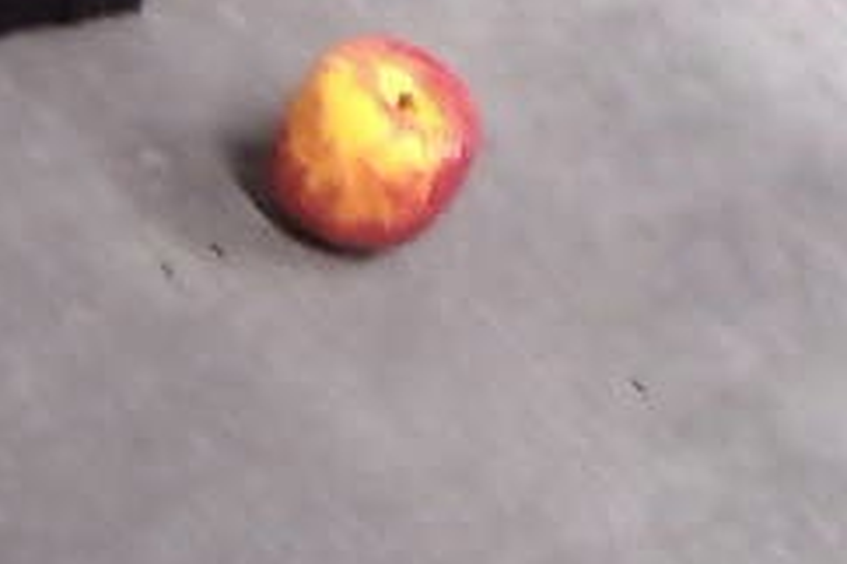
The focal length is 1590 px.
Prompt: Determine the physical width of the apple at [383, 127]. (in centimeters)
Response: 6.5 cm

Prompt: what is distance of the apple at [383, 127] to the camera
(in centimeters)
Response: 54.4 cm

